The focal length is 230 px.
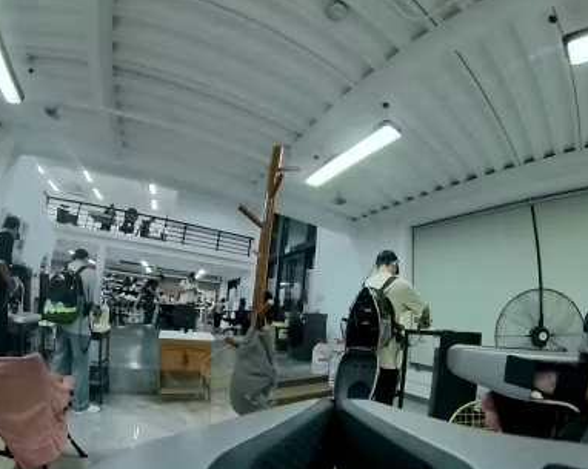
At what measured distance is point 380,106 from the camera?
2.115 metres

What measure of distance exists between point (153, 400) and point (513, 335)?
13.708 feet

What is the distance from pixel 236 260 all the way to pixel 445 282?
20.247 ft

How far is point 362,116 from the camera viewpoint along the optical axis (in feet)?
7.485

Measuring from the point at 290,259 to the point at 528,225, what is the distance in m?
5.856

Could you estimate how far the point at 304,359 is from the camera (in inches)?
163.86

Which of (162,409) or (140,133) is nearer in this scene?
(162,409)

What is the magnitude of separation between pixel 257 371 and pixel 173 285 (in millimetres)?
7586

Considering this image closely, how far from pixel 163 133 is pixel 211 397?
3.507 m

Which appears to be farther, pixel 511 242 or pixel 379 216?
pixel 379 216

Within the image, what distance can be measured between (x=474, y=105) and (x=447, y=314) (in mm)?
2808

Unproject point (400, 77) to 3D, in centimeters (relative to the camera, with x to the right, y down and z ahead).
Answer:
(84.1, -139.5, 175.7)

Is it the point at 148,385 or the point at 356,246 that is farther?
the point at 356,246

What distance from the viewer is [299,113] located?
94.44 inches

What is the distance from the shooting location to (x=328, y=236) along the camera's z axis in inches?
216.84

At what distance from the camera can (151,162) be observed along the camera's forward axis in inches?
126.56

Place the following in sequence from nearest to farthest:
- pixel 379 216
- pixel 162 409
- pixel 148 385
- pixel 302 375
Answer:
1. pixel 162 409
2. pixel 148 385
3. pixel 302 375
4. pixel 379 216

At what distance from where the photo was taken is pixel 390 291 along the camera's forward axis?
1.661 m

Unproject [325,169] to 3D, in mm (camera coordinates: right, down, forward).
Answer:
(329, -711, 2550)

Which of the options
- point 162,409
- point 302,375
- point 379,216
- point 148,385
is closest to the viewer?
point 162,409

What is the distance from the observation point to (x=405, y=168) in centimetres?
296.8

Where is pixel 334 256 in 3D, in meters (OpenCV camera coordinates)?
(0.908, 0.471, 5.158)

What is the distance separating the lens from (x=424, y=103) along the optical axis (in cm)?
195.3
